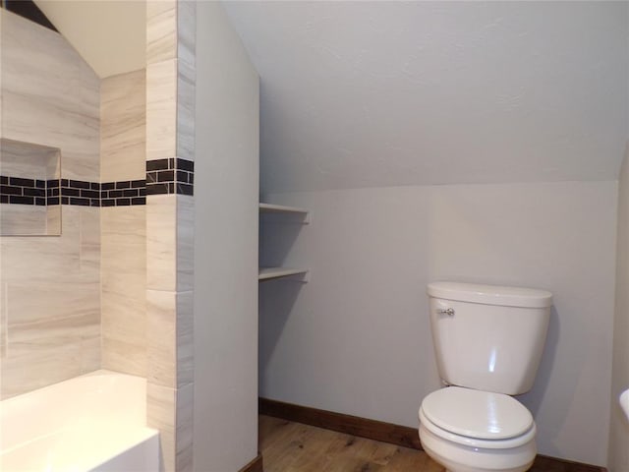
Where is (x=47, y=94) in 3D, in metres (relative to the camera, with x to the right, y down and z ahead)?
(-1.09, -0.58, 1.71)

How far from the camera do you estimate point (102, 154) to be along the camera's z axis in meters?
1.92

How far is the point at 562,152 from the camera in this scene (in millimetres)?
1725

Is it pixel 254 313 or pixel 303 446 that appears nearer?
pixel 254 313

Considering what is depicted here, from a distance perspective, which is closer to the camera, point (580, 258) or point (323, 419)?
point (580, 258)

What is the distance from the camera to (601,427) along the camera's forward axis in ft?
5.82

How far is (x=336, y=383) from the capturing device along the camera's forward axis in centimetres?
230

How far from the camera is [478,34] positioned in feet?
4.74

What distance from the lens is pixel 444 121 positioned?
5.79ft

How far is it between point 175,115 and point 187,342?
2.44 ft

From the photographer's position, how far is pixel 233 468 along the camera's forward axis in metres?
1.65

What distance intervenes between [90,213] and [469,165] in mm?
1734

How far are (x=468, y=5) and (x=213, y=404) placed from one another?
1643 mm

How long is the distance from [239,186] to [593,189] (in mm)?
1492

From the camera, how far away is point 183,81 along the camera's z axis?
1.36 metres

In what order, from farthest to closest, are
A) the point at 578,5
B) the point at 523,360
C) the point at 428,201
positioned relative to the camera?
1. the point at 428,201
2. the point at 523,360
3. the point at 578,5

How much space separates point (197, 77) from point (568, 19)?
48.4 inches

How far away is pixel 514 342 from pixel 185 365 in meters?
1.27

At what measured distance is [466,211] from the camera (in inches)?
78.3

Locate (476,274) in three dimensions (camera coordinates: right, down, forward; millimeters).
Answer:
(761, 183, 1964)

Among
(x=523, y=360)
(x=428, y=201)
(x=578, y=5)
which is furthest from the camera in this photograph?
(x=428, y=201)

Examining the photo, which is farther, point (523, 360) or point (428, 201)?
point (428, 201)

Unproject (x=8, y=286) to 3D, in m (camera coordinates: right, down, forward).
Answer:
(-1.17, 0.19, 1.59)
